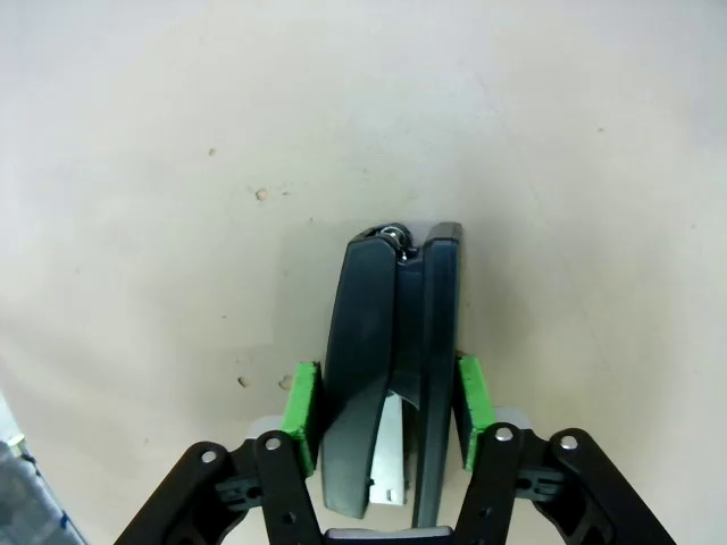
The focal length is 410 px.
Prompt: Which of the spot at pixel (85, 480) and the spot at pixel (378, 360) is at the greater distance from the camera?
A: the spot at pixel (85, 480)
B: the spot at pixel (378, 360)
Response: A: the spot at pixel (85, 480)

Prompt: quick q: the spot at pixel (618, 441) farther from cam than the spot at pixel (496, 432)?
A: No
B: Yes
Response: B: Yes

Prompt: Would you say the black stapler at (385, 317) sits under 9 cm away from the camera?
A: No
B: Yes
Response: A: No

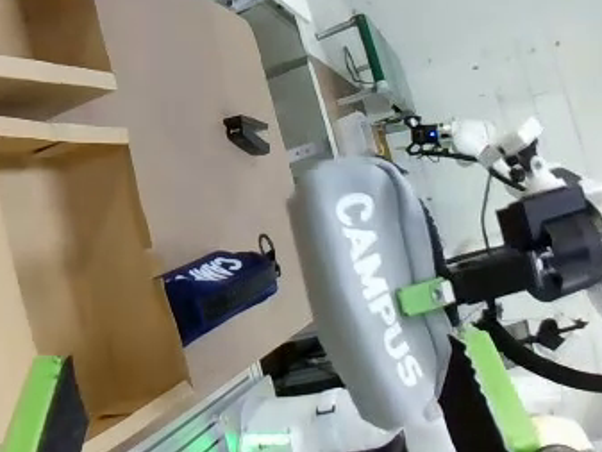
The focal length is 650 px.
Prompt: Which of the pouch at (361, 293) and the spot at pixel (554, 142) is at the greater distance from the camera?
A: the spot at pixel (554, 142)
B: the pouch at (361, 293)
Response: A: the spot at pixel (554, 142)

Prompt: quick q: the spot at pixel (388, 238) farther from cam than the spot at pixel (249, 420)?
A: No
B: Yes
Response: A: No

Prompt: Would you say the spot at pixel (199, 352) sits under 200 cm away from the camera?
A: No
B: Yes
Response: B: Yes

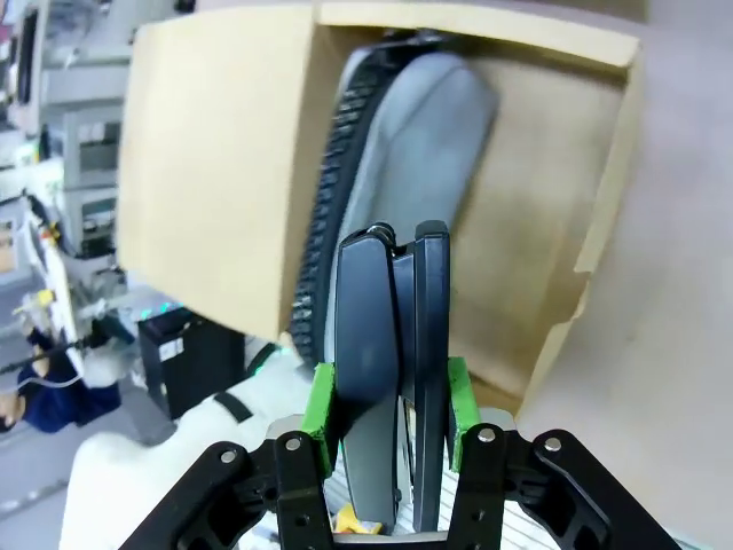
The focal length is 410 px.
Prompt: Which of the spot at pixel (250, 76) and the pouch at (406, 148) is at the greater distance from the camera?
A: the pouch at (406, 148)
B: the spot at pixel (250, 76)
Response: B: the spot at pixel (250, 76)

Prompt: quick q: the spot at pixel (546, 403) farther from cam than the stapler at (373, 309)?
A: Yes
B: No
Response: A: Yes

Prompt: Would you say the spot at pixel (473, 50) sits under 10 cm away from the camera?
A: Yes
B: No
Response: B: No

